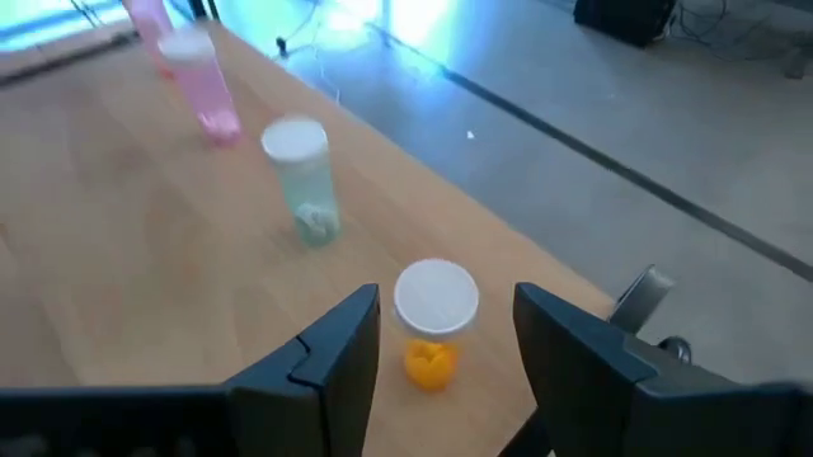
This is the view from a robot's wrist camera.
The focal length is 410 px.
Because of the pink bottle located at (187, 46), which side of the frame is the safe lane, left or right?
right
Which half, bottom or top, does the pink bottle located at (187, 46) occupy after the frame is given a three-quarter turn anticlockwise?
top
